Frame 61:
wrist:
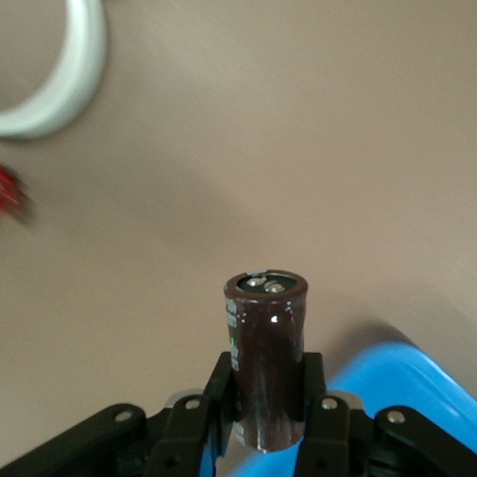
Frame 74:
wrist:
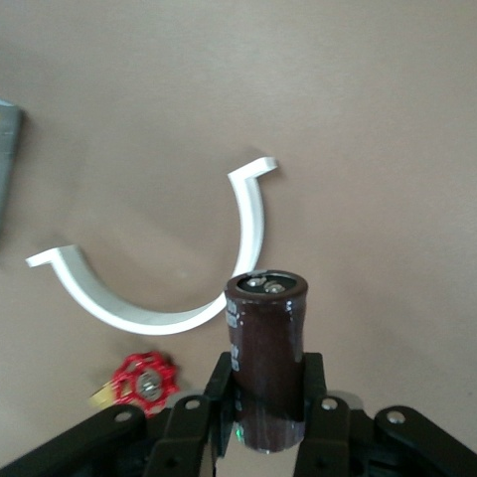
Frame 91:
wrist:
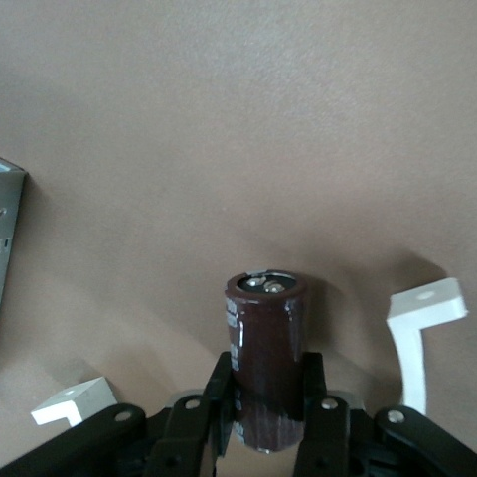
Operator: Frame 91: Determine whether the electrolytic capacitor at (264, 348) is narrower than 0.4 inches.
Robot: no
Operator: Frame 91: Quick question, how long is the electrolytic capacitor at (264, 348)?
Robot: Best guess, 2.5 inches.
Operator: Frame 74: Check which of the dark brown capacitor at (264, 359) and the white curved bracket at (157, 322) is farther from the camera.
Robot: The farther one is the white curved bracket.
